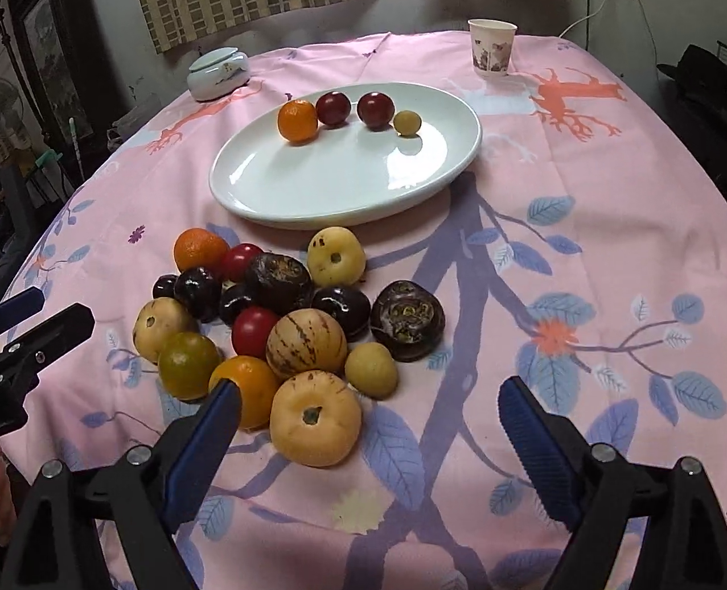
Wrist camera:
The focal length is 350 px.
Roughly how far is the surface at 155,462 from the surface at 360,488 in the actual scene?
4.3 inches.
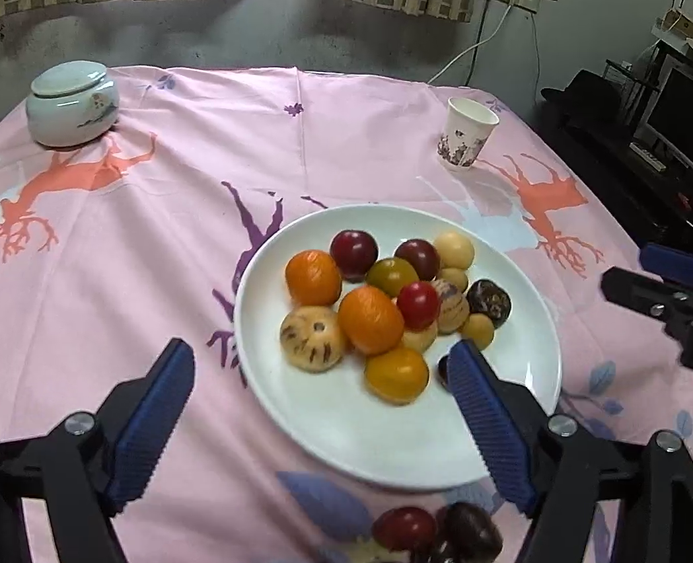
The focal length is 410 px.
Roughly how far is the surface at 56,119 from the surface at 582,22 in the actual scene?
61.3 inches.
